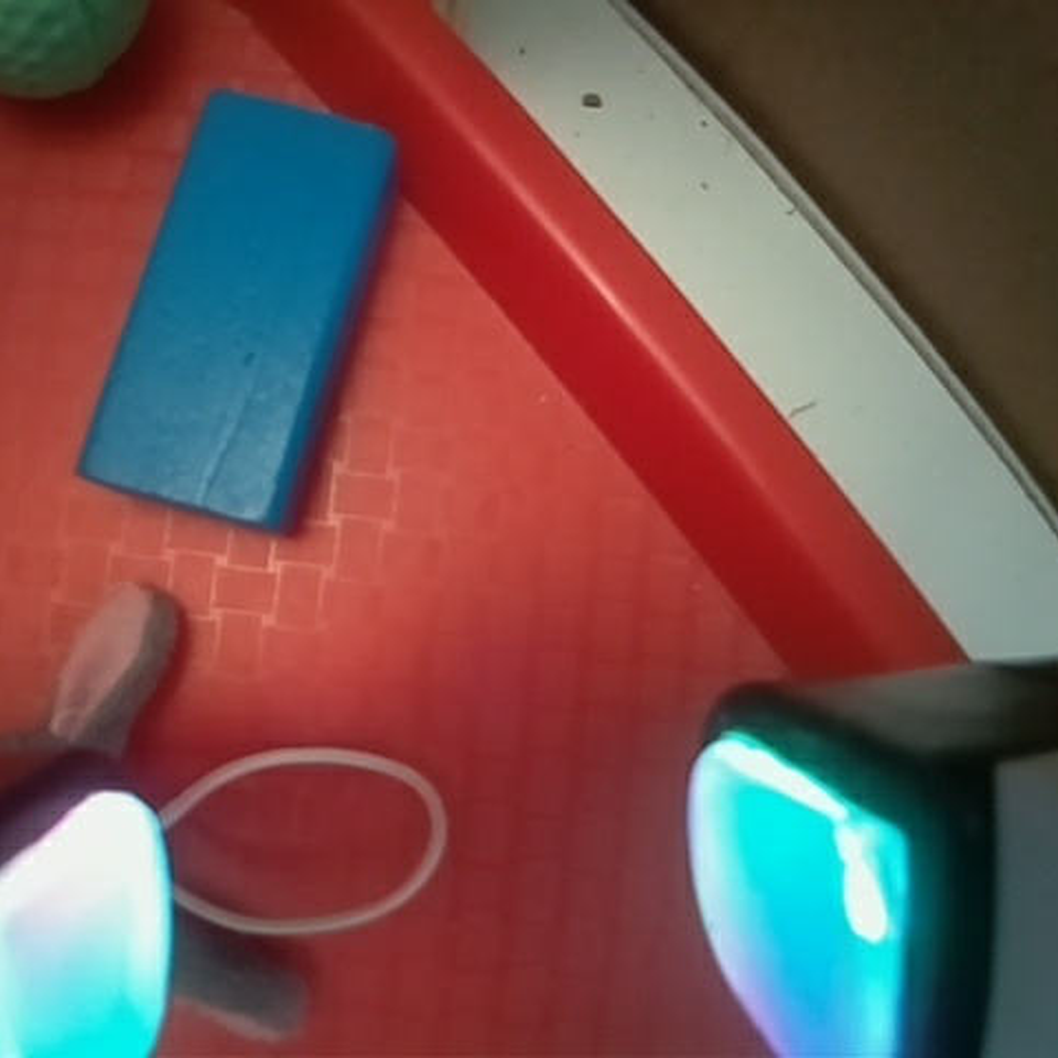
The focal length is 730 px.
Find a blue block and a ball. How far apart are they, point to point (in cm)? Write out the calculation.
Blue block: at (239, 303), depth ≈ 10.1 cm
Ball: at (18, 38), depth ≈ 9.1 cm
Offset across the image ≈ 4.5 cm
Depth offset = 10.1 − 9.1 = 1.0 cm
Distance = √(offset across the image² + depth offset²) = √(4.5² + 1.0²) = 4.6 cm
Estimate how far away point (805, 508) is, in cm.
10.1
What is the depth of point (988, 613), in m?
0.122
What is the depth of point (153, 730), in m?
0.111
